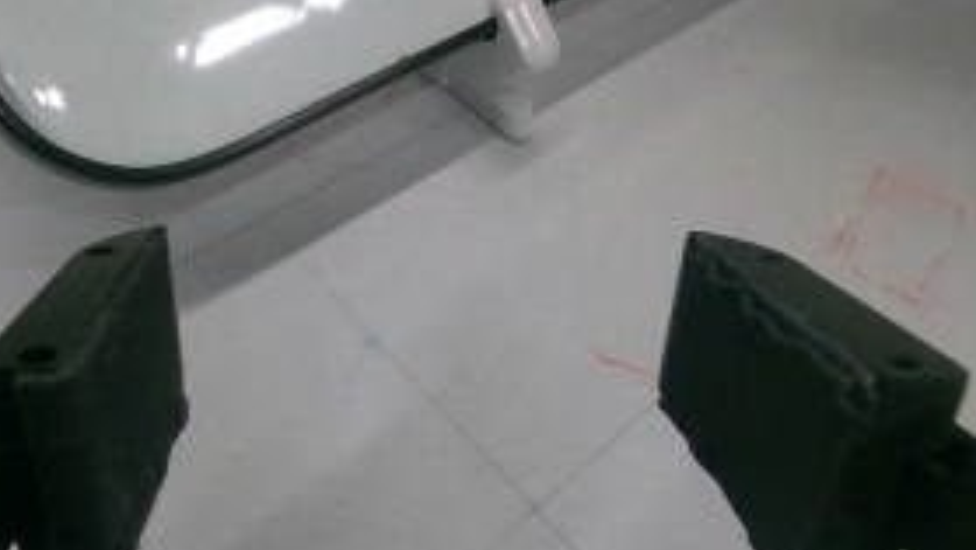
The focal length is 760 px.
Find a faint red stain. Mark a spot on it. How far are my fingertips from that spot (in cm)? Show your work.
Where the fingertips would meet: at (411, 321), depth: about 10.8 cm
Faint red stain: at (893, 239), depth: about 20.1 cm
Ahead = object depth - fingertip depth = 20.1 - 10.8 = 9.3 cm
Right of the fingertips: about 13.3 cm
Down from the fingertips: about -2.6 cm
Straight-line distance = sqrt(ahead^2 + right^2 + down^2) = sqrt(9.3^2 + 13.3^2 + (-2.6)^2) = 16.4 cm
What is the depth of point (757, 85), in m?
0.229
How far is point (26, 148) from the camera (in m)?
0.135
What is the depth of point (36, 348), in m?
0.078
